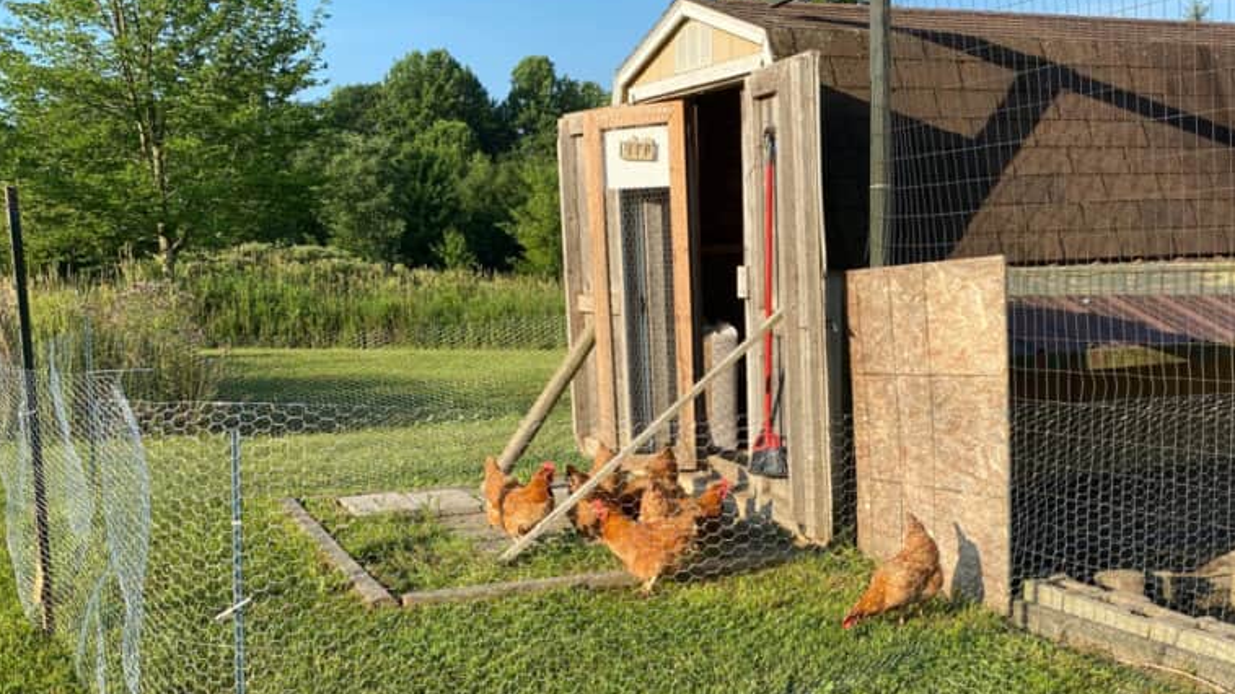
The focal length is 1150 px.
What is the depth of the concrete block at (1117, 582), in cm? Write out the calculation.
Edges: (1093, 580), (1146, 582)
Physical size ~ 24.0 cm
Size in pixels = sqrt((1146 - 1093)**2 + (582 - 580)**2) = 53 px
Depth = focal length * physical size / size in pixels = 1150 * 24.0 / 53 = 520.8 cm
